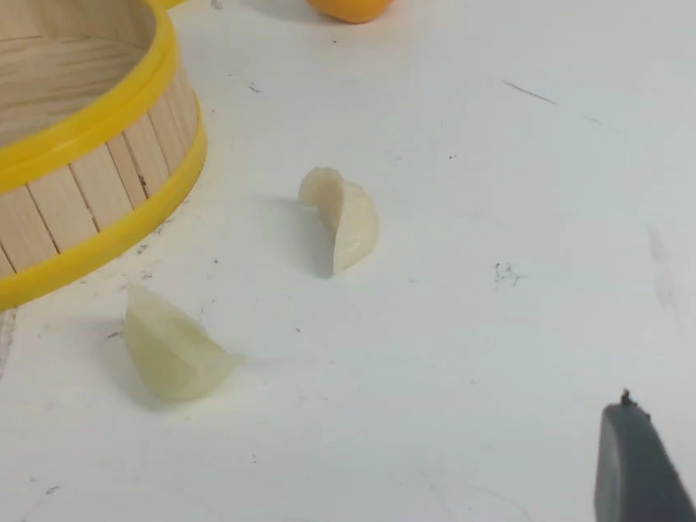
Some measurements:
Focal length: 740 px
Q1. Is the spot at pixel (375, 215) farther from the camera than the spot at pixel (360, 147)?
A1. nope

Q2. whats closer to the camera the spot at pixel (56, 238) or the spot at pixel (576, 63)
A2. the spot at pixel (56, 238)

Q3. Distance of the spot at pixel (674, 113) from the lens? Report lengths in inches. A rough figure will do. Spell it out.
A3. fifteen inches

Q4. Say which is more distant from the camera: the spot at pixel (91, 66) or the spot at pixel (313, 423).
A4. the spot at pixel (91, 66)

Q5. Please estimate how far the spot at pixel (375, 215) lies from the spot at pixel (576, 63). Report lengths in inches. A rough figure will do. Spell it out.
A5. seven inches

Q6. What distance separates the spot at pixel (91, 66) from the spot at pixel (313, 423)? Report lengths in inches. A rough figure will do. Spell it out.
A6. eleven inches

